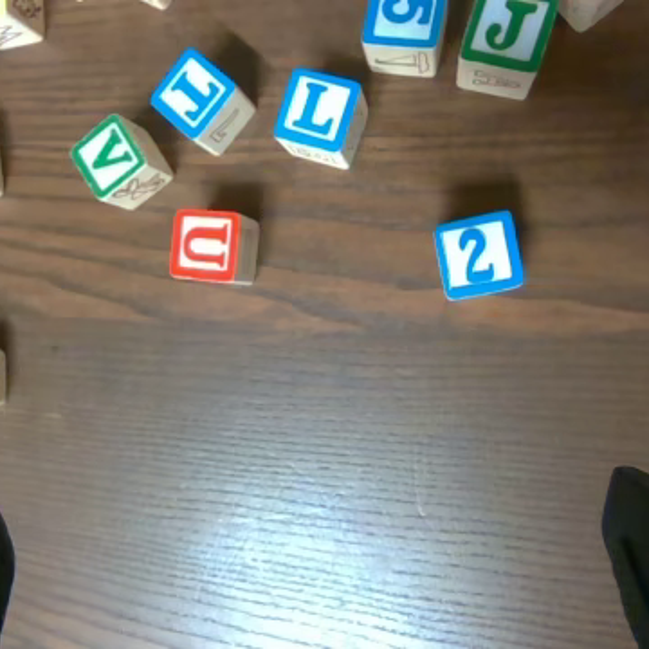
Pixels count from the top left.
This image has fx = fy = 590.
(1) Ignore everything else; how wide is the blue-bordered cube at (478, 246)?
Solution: Somewhere near 3 cm.
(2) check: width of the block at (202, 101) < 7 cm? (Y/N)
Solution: Y
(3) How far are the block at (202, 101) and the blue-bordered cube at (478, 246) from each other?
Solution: My estimate is 13 cm.
